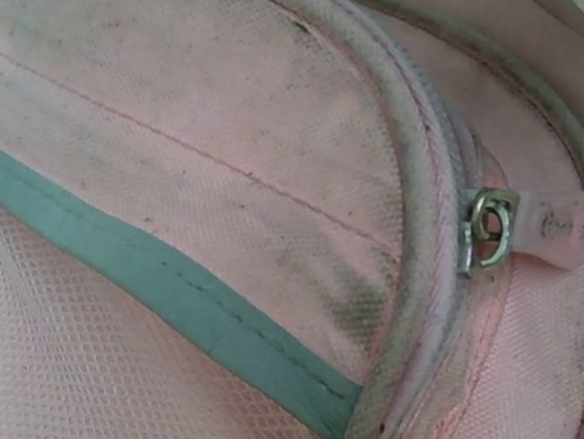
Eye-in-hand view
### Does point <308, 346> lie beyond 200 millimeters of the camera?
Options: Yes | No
No

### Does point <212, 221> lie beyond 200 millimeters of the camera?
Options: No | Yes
No

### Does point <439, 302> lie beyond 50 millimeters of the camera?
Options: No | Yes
Yes

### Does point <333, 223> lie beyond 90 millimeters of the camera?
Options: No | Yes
Yes

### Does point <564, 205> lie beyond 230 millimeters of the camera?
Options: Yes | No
No

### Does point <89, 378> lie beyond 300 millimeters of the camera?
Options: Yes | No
No

